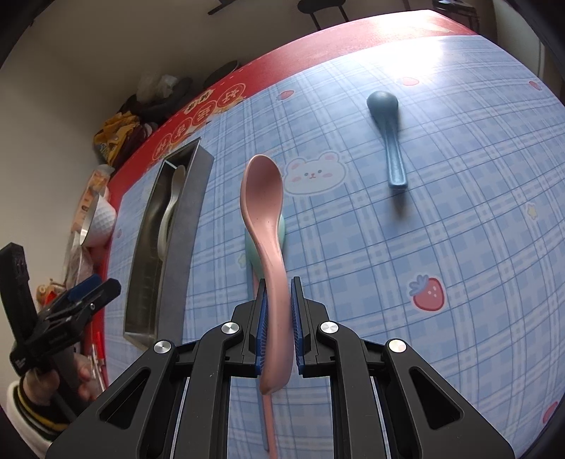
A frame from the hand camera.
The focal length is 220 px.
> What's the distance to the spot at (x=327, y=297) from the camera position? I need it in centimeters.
approx. 16.1 cm
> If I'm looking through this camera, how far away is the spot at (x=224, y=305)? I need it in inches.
approx. 8.0 in
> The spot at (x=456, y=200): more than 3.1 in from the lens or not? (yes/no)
yes
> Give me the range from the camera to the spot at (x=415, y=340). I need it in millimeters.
approx. 118 mm
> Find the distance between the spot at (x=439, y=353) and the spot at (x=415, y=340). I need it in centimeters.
approx. 2.3 cm
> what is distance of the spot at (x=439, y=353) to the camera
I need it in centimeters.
approx. 10.5 cm
